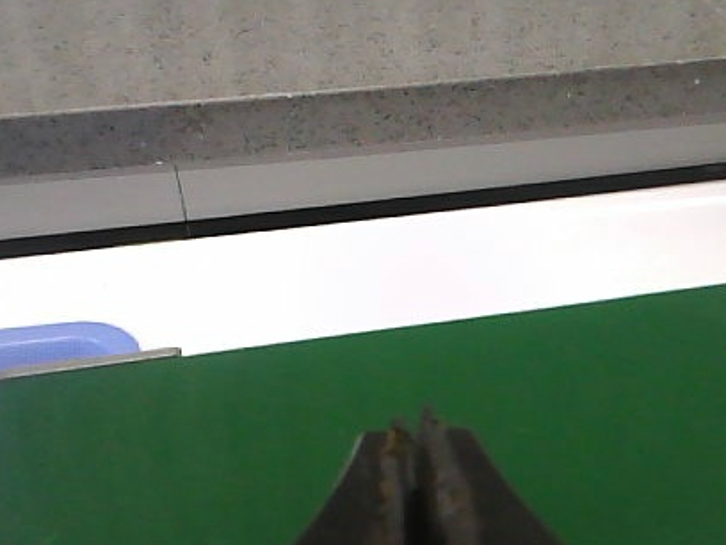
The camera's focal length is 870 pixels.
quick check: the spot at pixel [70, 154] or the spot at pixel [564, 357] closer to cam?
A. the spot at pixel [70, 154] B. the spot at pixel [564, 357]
B.
